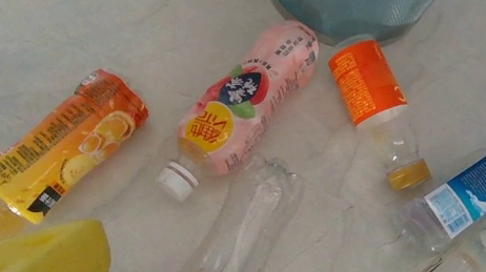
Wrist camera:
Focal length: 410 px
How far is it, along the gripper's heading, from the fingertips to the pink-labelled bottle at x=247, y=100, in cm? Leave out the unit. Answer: 25.5
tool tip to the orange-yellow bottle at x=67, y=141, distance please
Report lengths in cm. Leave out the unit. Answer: 29.7
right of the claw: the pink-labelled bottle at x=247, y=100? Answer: no
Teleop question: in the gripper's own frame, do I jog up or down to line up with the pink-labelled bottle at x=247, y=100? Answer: down
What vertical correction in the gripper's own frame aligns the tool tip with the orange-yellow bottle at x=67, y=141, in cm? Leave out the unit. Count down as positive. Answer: 10.9
